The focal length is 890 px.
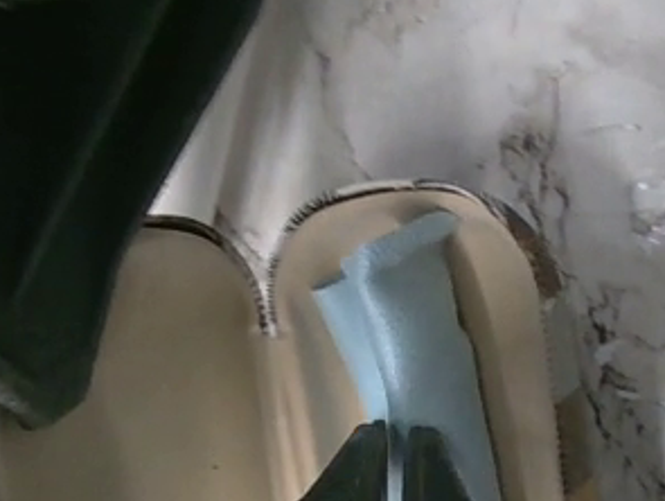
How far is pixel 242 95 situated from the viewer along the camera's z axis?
0.207 meters

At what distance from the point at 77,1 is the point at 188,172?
0.118 m

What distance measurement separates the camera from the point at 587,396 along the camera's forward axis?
0.175 metres

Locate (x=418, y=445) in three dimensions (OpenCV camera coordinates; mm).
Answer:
(13, 29, 130)

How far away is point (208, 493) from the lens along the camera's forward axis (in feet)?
0.545

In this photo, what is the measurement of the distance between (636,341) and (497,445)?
0.146 feet

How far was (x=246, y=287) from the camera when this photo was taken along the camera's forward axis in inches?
7.00

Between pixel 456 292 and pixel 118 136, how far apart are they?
56mm

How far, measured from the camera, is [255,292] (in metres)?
0.179

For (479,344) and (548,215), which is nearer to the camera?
(479,344)

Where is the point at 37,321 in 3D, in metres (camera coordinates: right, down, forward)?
(-0.040, 0.010, 0.125)

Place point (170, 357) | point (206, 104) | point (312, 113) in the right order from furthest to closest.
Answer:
point (312, 113) → point (170, 357) → point (206, 104)

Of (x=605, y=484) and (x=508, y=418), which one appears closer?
(x=508, y=418)

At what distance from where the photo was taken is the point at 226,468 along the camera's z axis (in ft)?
0.557

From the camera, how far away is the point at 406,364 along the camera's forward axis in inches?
5.51

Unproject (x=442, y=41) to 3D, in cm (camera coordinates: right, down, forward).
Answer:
(2.3, -4.1, 18.0)

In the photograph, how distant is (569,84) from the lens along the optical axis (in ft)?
0.552

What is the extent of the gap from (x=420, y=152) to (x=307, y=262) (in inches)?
1.70

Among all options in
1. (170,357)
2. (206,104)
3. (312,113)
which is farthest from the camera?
(312,113)

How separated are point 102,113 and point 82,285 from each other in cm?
3.7

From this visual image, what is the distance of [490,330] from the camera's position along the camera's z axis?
0.461 ft

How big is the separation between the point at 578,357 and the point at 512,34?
0.065 meters

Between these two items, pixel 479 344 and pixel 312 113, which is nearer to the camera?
pixel 479 344
